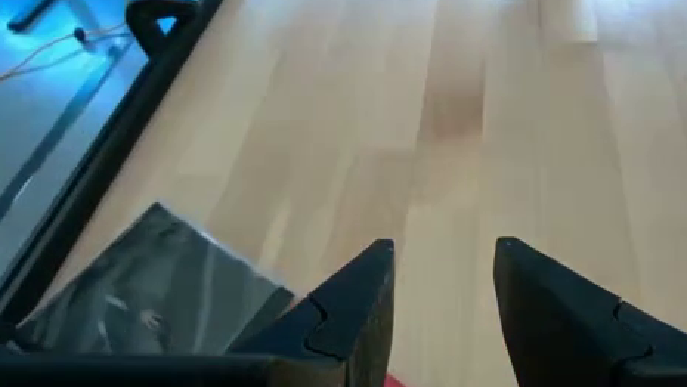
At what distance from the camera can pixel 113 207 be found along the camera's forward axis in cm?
39.1

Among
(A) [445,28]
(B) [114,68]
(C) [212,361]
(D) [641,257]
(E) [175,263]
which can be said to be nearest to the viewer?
(C) [212,361]

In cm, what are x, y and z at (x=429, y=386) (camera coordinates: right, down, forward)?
(4.7, 10.5, 26.0)

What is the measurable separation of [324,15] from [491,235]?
1.002 feet

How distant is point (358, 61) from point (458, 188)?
172mm

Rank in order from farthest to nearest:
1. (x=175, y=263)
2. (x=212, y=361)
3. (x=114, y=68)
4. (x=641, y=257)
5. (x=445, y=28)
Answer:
(x=114, y=68) > (x=445, y=28) > (x=175, y=263) > (x=641, y=257) > (x=212, y=361)

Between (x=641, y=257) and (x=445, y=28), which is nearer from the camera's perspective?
(x=641, y=257)

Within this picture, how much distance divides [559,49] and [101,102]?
202.5cm

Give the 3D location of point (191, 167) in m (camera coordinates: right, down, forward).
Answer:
(-0.122, -0.021, 0.400)

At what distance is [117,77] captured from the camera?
2.111 metres

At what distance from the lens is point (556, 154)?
33.1cm

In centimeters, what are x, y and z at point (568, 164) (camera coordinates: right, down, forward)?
(15.9, -2.0, 32.3)

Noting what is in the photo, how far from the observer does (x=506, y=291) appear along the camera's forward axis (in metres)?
0.091

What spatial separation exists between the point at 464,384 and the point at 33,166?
2.003 metres

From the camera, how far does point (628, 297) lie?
0.262 metres

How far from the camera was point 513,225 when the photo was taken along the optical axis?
305 millimetres

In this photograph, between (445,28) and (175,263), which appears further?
(445,28)

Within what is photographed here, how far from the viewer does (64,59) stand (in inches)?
89.65

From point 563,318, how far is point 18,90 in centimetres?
260.9

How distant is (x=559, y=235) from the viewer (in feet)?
0.965

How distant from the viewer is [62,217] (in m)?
0.372

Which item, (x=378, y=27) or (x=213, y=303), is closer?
(x=213, y=303)

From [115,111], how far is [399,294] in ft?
1.012
